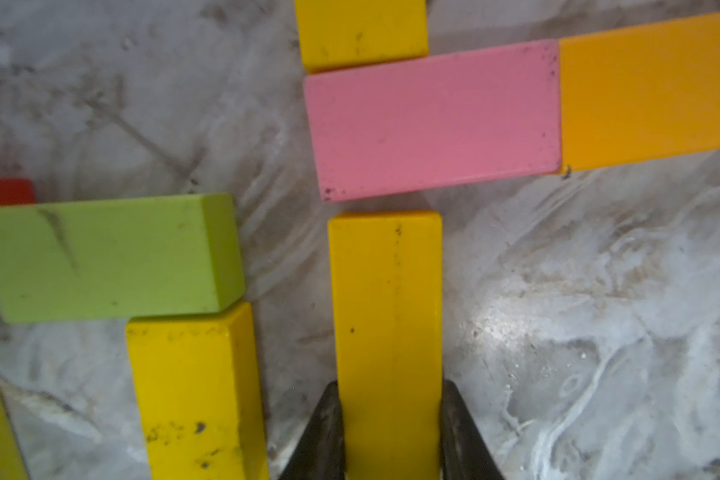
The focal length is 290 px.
the pink block at (450, 119) offset from the gripper tips along pointing direction (centimeters):
1.0
vertical fingertip jog to the yellow bar at (384, 247) in wrist frame (centimeters; positive means down):
-5.2
vertical error from the gripper's centerline to the pink block at (450, 119), wrist view (centimeters; positive means down):
-8.0
Euclidean distance to the green block at (125, 258) from fingertips (centimeters):
8.5
the pink block at (450, 119) L/R of the gripper:
right
sideways offset of the yellow bar at (384, 247) from fingertips (centimeters; count right as positive):
-0.2
